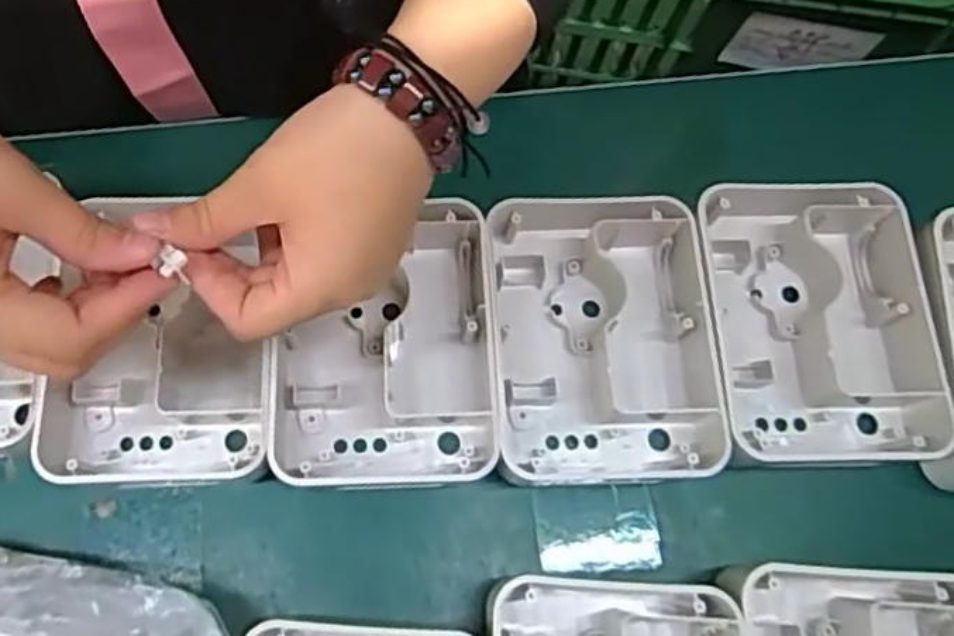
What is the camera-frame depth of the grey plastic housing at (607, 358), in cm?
39.5
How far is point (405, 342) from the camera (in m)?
0.371
